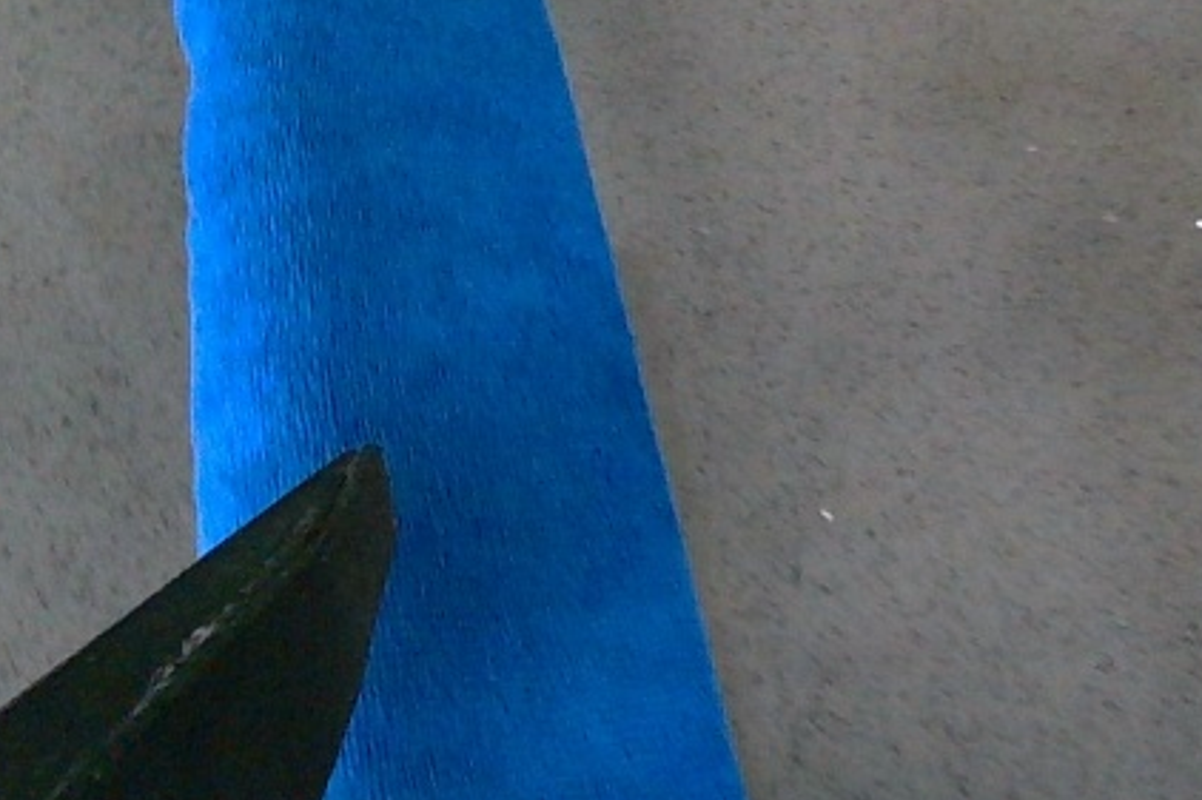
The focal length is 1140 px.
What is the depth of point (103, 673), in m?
0.07
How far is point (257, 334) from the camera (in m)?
0.25
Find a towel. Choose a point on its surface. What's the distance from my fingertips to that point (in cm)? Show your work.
Where the fingertips would meet: at (836, 500), depth ≈ 10.2 cm
Towel: at (400, 254), depth ≈ 26.9 cm
Ahead = object depth - fingertip depth = 26.9 - 10.2 = 16.7 cm
Right of the fingertips ≈ -8.8 cm
Down from the fingertips ≈ -2.3 cm
Distance = √(ahead² + right² + down²) = √(16.7² + (-8.8)² + (-2.3)²) = 19.0 cm
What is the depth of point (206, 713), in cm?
7.2
